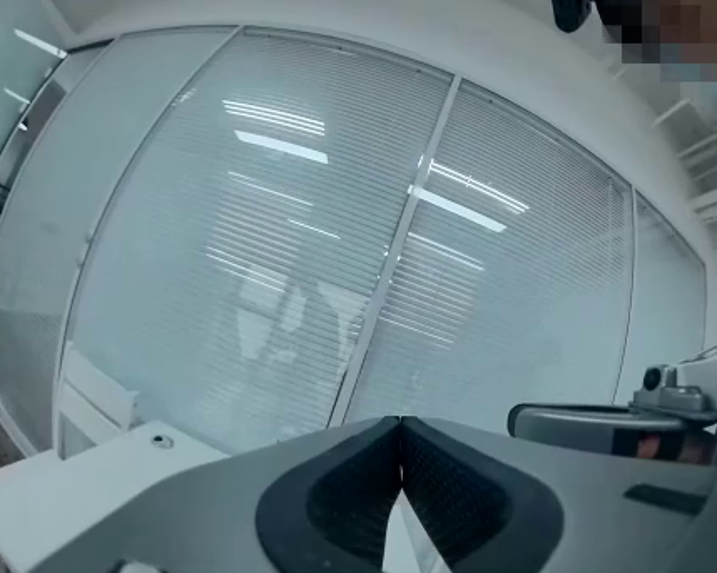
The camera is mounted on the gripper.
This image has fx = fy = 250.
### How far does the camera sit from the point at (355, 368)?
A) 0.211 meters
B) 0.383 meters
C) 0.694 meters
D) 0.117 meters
C)

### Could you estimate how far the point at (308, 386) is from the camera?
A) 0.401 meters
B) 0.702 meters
B)

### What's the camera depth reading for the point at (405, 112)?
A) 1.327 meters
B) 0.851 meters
B)

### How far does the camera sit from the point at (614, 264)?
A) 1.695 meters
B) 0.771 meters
B)

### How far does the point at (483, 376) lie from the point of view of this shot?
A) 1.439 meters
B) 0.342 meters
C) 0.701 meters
C)

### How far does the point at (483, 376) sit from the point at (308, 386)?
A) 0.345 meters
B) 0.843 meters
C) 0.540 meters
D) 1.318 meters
C)

